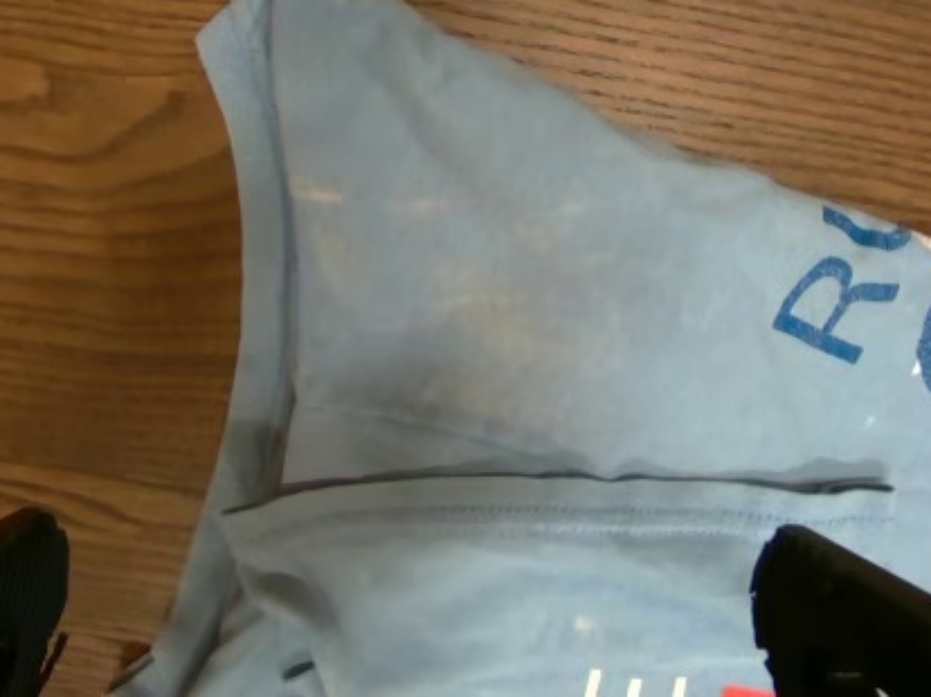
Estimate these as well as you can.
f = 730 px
Lateral offset, tool tip to the light blue T-shirt at (606, 358) (meters)? Roughly is fine. Return JSON. Count right as positive. -> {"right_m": 0.06}
In gripper-forward terms, how far away is the light blue T-shirt at (606, 358) from the tips (meters)? Roughly is fine. Return JSON. -> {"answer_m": 0.11}
